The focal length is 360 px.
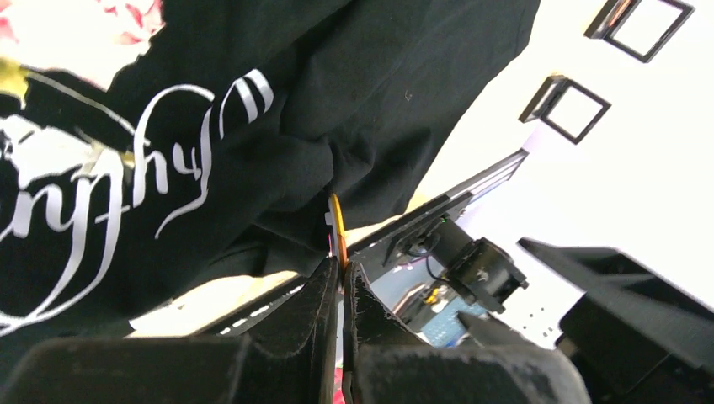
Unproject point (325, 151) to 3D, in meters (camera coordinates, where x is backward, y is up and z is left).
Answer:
(-0.173, 0.025, 0.017)

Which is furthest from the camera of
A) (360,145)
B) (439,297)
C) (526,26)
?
(439,297)

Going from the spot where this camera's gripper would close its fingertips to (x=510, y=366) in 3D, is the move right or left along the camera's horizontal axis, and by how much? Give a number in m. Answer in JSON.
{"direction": "right", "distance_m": 0.020}

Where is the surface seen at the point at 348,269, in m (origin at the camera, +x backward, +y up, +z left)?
(-0.123, -0.022, 0.005)

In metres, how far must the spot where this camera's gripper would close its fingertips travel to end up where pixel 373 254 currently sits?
0.336

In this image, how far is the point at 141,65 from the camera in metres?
0.126

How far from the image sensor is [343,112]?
7.01 inches

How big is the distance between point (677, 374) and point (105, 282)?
24.7 cm

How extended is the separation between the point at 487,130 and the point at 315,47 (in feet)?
1.146

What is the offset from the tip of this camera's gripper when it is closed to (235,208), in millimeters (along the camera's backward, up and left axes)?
(-5, 22, 46)

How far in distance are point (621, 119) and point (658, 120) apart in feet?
0.163

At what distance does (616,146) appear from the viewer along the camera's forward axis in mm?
604

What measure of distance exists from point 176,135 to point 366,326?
0.122m

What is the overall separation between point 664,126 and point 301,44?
62.3 cm

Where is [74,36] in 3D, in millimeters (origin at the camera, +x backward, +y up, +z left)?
(-108, 50, 87)

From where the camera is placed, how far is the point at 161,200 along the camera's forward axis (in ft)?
0.473

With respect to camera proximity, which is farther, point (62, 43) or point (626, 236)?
point (626, 236)

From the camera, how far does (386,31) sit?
170mm

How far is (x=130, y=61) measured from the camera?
123 mm

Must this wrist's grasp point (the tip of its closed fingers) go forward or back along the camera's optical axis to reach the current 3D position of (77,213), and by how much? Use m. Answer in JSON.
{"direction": "back", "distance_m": 0.023}

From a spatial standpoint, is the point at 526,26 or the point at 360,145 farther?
the point at 526,26

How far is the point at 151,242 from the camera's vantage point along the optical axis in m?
0.137

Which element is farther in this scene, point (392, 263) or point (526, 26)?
point (392, 263)

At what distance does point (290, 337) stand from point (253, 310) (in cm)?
30.1

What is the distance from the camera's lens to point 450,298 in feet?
3.756

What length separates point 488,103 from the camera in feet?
1.326

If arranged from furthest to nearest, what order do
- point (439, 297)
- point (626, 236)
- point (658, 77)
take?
point (439, 297)
point (626, 236)
point (658, 77)
